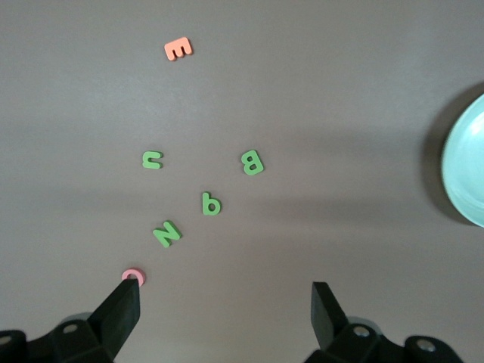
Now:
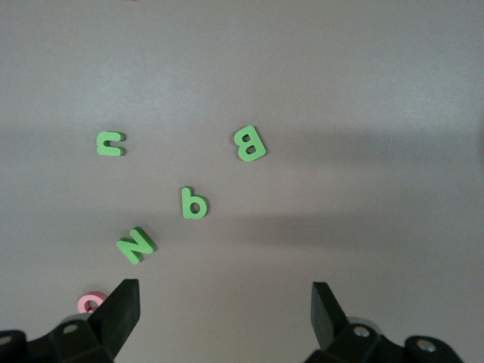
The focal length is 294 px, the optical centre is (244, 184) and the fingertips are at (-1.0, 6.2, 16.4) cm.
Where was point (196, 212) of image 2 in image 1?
[212, 210]
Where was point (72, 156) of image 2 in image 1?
[123, 167]
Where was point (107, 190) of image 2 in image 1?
[148, 192]
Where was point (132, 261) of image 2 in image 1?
[164, 245]
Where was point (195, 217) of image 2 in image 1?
[211, 213]
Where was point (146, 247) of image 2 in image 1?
[175, 235]
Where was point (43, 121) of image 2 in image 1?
[104, 142]
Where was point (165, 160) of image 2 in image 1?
[191, 172]
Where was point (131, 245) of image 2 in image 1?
[164, 233]
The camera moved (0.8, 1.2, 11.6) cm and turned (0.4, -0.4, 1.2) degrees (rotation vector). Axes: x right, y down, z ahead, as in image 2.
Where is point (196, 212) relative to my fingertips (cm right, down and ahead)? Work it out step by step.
In image 1: (212, 210)
Lens distortion: small
Corrected for the turn = (212, 210) rotated by (-0.4, 0.4, -1.2) degrees = (215, 213)
Disparity in x = 215 - 196 = 19 px
Pixels from centre = 215 - 244 = -29 px
Depth = (focal length · move right - pixels from centre · move ahead) / disparity = (294 · 0.8 - (-29) · 11.6) / 19 = (235.2 - (-336.4)) / 19 = 571.6 / 19 = 30.1 cm
Right of the camera = (x - centre x) · depth / focal length = (196 - 244) · 30.1 / 294 = -4.9 cm
Down from the camera = (y - centre y) · depth / focal length = (212 - 184) · 30.1 / 294 = 2.9 cm
From the fingertips = (right, down, depth) - fingertips = (-4.9, 2.9, 30.1) - (-1.0, 6.2, 16.4) = (-3.9, -3.3, 13.7) cm
Would closing now pinch that exact spot? no
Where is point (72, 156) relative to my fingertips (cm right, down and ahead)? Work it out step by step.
In image 1: (123, 167)
Lens distortion: small
Corrected for the turn = (123, 167) rotated by (-0.4, 0.4, -1.2) degrees = (125, 172)
Disparity in x = 125 - 72 = 53 px
Pixels from centre = 125 - 244 = -119 px
Depth = (focal length · move right - pixels from centre · move ahead) / disparity = (294 · 0.8 - (-119) · 11.6) / 53 = (235.2 - (-1380.4)) / 53 = 1615.6 / 53 = 30.5 cm
Right of the camera ≈ -18.0 cm
Down from the camera ≈ -3.0 cm
From the fingertips = (right, down, depth) - fingertips = (-18.0, -3.0, 30.5) - (-1.0, 6.2, 16.4) = (-17.0, -9.2, 14.1) cm
Would closing now pinch that exact spot? no
